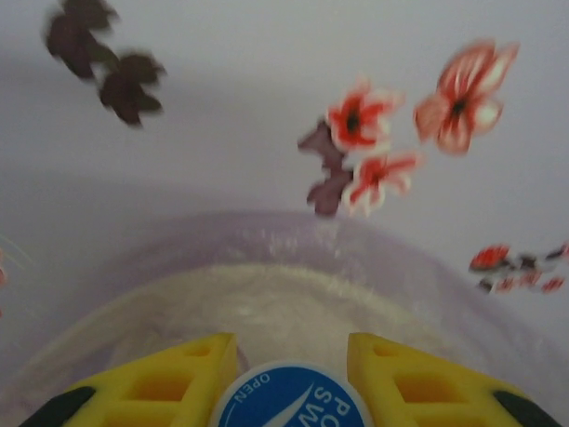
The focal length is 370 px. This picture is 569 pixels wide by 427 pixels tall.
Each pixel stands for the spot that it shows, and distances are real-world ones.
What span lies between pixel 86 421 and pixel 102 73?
0.184 meters

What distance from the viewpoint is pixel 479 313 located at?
36.9 cm

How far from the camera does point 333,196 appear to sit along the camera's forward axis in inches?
10.05

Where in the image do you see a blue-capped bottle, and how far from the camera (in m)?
(291, 410), 0.059 m

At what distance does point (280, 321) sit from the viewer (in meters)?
0.280

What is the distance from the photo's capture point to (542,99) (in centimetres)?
22.7

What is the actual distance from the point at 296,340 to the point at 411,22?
0.758ft

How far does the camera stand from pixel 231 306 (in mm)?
260

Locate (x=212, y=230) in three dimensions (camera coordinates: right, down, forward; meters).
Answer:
(-0.051, 0.012, 0.260)

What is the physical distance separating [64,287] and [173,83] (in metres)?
0.185

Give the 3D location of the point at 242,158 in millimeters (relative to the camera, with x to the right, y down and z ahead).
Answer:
(-26, -34, 228)

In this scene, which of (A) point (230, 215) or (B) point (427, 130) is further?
(A) point (230, 215)

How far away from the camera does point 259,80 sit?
200 millimetres

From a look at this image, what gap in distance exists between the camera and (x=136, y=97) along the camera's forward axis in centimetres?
19.7

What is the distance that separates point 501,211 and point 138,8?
0.922ft

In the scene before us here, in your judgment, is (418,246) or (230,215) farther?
(418,246)

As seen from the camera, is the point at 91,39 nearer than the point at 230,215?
Yes

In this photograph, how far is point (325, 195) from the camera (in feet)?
0.833
